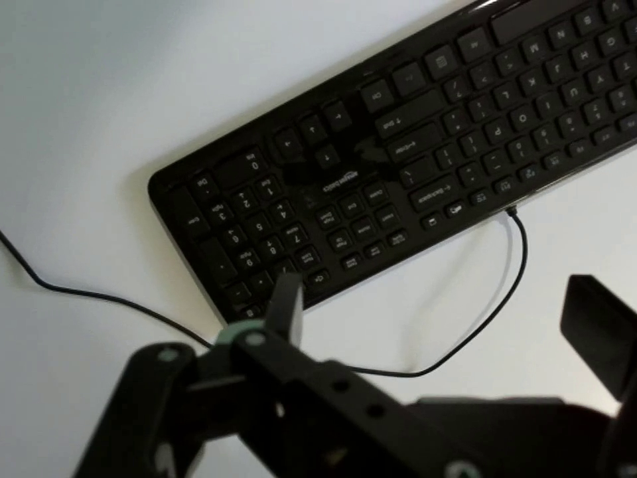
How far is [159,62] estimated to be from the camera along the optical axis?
32.8 cm

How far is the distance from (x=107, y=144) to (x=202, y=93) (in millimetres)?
75

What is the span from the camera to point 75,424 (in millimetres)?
413

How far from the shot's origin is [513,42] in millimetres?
318

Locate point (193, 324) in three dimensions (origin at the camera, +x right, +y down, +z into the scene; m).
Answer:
(-0.098, 0.067, 0.389)

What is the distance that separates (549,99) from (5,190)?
38.2 centimetres

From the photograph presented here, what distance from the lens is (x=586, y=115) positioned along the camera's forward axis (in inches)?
12.93

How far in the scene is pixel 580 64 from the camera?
1.050 ft

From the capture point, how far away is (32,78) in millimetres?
328

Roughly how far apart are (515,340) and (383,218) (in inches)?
6.67

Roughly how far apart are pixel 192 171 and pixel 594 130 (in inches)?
11.08

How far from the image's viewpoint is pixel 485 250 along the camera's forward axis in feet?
1.25

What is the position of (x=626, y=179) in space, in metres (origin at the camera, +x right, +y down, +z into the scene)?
(0.237, -0.046, 0.366)

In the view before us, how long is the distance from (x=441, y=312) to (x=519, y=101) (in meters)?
0.17

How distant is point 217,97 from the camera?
336 millimetres

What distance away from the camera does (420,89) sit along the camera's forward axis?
0.33 metres

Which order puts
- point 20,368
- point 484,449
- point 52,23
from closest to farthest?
point 484,449, point 52,23, point 20,368

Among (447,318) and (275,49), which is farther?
(447,318)

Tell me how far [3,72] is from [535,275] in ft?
1.35

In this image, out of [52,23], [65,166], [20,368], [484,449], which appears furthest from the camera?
[20,368]

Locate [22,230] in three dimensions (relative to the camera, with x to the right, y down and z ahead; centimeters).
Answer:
(-21.2, -0.6, 35.9)

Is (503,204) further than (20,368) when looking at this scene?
No
